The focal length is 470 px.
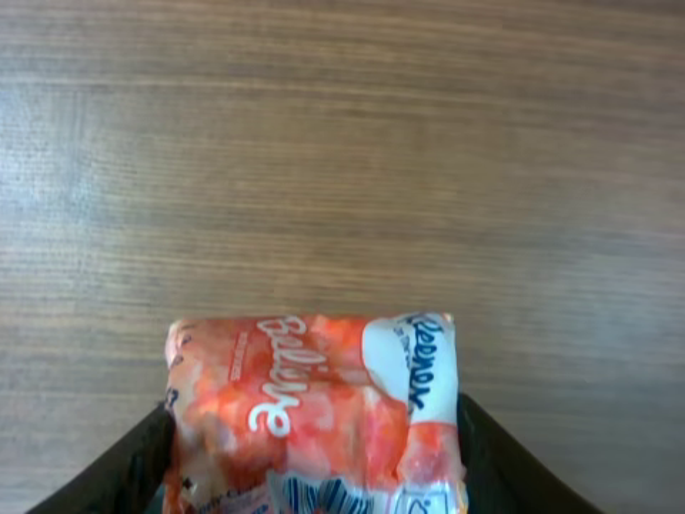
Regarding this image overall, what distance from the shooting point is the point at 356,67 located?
0.615 feet

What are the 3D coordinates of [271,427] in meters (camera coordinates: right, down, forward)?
(-0.012, 0.028, 0.076)

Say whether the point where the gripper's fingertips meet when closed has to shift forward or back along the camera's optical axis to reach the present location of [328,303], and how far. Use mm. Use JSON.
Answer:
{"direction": "forward", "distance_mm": 94}

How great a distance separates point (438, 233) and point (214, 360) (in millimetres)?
131

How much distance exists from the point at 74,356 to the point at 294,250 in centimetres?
9.7

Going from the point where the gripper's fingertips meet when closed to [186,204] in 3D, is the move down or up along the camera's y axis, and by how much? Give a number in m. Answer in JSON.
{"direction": "up", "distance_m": 0.055}

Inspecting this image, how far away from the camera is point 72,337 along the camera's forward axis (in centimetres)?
17.8

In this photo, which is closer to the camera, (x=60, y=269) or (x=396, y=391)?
(x=396, y=391)

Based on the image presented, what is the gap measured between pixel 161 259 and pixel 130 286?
0.016m

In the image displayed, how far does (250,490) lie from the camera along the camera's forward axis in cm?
7.5

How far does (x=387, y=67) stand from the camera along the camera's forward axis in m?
0.189

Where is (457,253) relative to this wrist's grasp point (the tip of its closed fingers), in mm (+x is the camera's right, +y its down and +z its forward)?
(53, -35, 99)

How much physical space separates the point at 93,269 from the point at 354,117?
0.120 meters

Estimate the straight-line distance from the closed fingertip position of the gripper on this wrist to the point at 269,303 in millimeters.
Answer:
96

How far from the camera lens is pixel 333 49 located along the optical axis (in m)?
0.186

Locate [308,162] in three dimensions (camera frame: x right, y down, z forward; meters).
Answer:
(-0.014, -0.038, 0.187)

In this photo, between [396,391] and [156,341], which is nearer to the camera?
[396,391]

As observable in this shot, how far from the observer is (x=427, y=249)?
0.633 ft

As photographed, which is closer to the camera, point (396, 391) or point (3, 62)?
point (396, 391)

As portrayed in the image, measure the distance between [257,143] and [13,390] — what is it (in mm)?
138

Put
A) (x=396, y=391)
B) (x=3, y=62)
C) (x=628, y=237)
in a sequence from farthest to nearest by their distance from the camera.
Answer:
(x=628, y=237)
(x=3, y=62)
(x=396, y=391)

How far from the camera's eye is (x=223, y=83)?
0.598 feet

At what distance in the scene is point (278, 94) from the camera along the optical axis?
7.27 inches

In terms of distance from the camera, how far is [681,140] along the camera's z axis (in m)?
0.204

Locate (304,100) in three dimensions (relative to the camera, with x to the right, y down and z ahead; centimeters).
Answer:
(-1.5, -6.3, 18.6)

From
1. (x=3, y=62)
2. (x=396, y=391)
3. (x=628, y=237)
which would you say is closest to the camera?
(x=396, y=391)

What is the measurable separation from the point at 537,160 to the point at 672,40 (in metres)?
0.079
